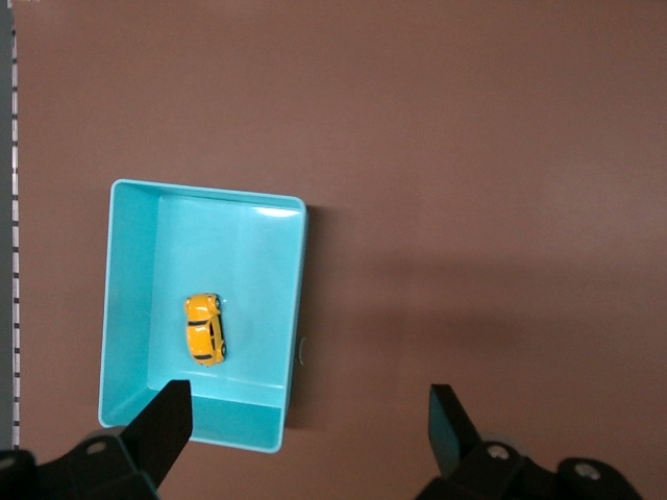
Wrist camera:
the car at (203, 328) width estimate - 4.8 cm
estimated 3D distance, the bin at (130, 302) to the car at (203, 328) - 10.7 cm
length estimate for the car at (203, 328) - 10.6 cm
